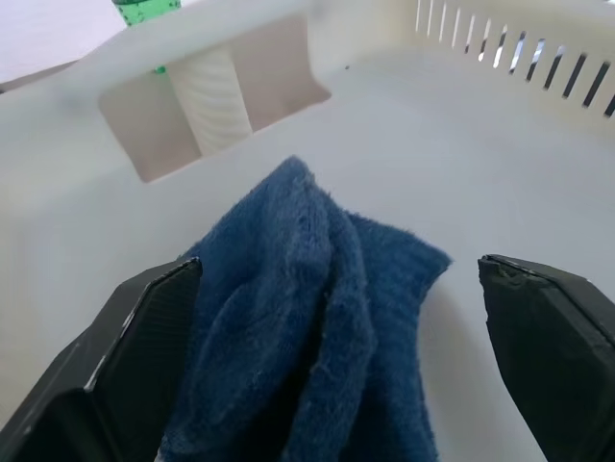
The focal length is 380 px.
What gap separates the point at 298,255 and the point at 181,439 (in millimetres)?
44

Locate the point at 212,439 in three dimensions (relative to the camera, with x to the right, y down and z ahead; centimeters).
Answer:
(-1.8, 4.2, 7.5)

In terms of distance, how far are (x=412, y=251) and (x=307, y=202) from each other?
4.0cm

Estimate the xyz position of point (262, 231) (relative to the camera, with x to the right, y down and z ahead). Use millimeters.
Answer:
(-11, 0, 113)

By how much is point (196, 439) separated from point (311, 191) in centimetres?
6.4

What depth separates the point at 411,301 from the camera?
10.2cm

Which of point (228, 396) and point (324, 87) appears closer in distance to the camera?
point (228, 396)

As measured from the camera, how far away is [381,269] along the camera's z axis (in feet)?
0.35

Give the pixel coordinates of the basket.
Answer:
(500,192)

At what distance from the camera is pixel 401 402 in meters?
0.08

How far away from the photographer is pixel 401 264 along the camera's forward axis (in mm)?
111

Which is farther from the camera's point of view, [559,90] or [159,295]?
[559,90]

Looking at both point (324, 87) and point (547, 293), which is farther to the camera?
point (324, 87)

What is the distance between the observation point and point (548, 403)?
70 millimetres

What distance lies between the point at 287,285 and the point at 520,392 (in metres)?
0.05

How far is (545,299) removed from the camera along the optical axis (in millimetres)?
71

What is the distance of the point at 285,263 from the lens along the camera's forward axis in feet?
0.28

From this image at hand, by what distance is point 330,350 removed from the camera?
7.4 cm

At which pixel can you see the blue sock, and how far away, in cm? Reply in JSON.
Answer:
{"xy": [318, 337], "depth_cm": 7.7}
